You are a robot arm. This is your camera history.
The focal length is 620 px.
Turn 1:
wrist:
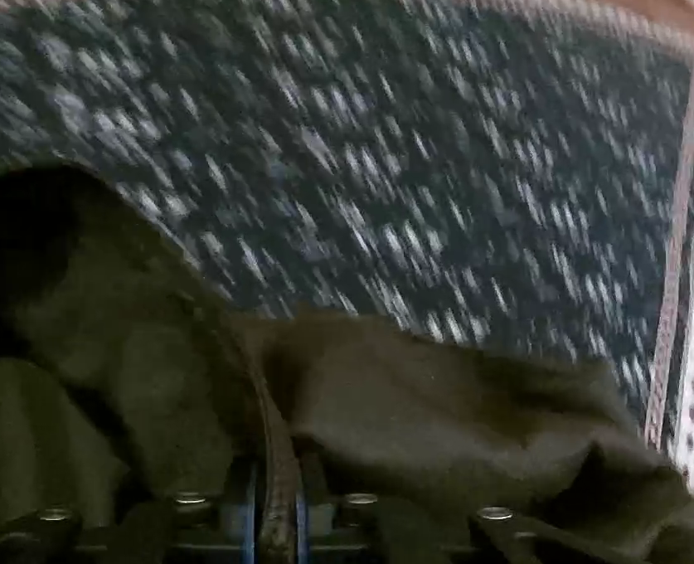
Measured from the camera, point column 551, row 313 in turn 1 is 328 mm away.
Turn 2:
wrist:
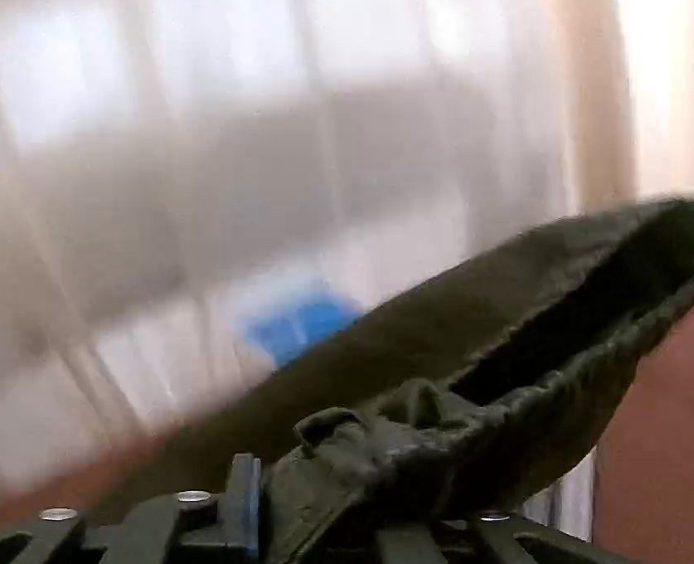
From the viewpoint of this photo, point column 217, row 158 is 647 mm away.
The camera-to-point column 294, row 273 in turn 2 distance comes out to 732 mm.
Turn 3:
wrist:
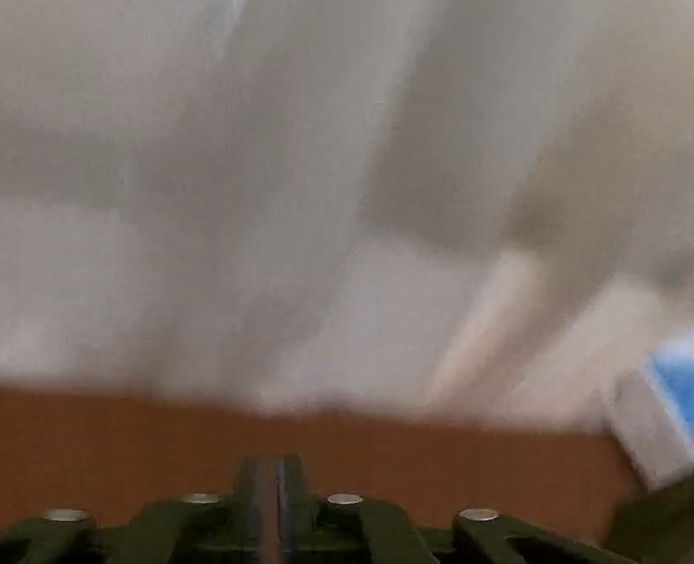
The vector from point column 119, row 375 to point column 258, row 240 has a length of 95 mm.
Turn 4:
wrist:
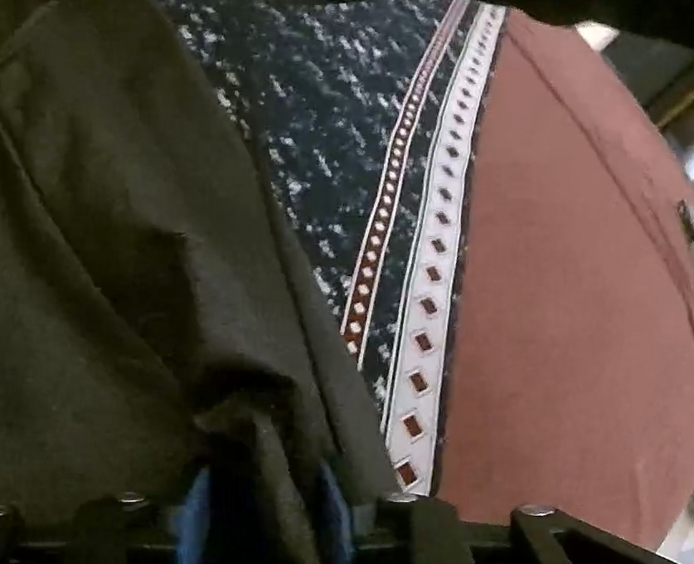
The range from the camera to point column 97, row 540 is 78 mm.
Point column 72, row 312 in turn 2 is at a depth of 602 mm.
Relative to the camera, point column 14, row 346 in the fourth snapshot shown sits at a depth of 141 mm.
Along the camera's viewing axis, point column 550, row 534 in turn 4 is 89 mm out.
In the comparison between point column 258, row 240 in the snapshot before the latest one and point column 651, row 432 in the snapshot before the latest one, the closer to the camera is point column 258, row 240 in the snapshot before the latest one.
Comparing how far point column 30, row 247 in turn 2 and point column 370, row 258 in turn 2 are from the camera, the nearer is point column 30, row 247 in turn 2.
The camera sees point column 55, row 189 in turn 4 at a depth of 174 mm.
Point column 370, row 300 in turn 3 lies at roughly 303 mm from the camera.
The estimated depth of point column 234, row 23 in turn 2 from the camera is 617 mm.
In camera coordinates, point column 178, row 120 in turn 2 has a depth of 613 mm.
